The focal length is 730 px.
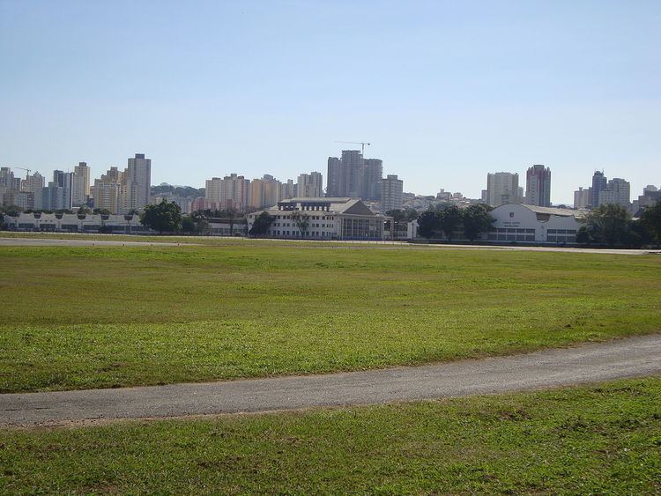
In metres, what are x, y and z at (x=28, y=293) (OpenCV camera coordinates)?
(-12.65, 1.92, 30.61)

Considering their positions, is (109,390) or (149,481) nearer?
(149,481)

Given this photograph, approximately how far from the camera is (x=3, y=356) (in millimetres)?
15547

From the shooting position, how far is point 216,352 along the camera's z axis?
55.0ft

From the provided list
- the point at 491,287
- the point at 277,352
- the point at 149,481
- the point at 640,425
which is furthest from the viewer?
the point at 491,287

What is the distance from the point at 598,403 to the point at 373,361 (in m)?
5.23

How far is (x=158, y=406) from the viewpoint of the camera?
1216 centimetres

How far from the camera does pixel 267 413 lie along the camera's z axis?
38.5 ft

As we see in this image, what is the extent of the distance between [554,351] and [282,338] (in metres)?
6.98

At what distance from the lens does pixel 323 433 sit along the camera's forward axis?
10523mm

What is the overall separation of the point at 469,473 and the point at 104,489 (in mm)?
4387

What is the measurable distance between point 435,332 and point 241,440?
11476mm

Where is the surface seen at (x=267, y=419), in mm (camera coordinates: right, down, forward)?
(-973, 2655, 11281)

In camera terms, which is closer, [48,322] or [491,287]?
[48,322]

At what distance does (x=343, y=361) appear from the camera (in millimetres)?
16094

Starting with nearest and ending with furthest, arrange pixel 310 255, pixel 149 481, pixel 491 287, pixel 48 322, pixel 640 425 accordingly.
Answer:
pixel 149 481 → pixel 640 425 → pixel 48 322 → pixel 491 287 → pixel 310 255

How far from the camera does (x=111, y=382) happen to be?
1370cm

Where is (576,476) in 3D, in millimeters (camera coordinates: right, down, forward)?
(3054, 2830, 9055)

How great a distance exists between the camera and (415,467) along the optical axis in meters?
9.23

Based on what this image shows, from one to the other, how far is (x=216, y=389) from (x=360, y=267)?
4182 cm

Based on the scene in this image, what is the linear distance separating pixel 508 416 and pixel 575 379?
4038 mm

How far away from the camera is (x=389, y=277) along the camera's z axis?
45.6 m

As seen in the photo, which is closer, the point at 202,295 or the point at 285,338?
the point at 285,338
